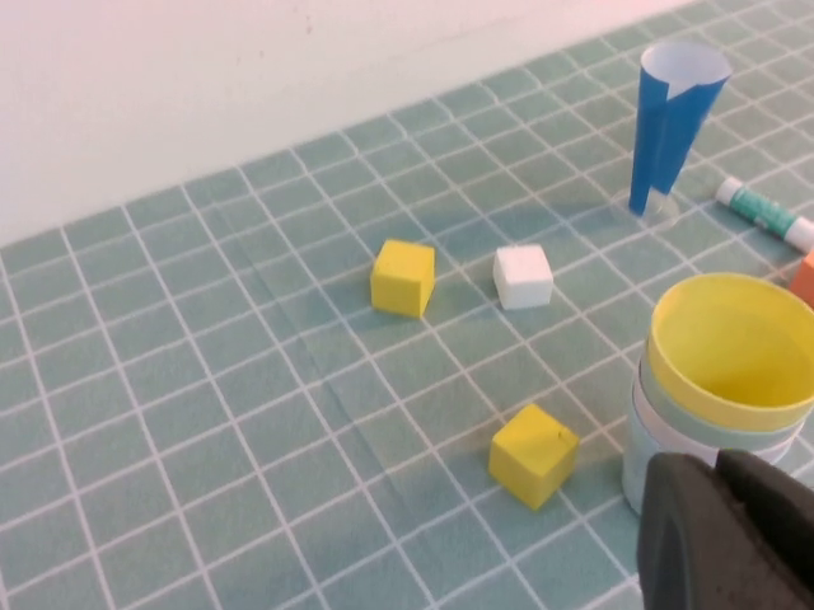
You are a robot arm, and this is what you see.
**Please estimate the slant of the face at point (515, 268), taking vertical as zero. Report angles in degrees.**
89°

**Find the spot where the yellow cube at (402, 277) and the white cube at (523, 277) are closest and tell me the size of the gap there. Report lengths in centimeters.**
4 centimeters

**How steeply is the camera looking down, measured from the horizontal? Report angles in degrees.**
47°

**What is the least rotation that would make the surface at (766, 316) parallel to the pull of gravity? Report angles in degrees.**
15°

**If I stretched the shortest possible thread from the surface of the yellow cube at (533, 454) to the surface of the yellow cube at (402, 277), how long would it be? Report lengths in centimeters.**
11 centimeters

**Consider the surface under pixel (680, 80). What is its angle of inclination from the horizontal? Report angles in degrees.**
28°

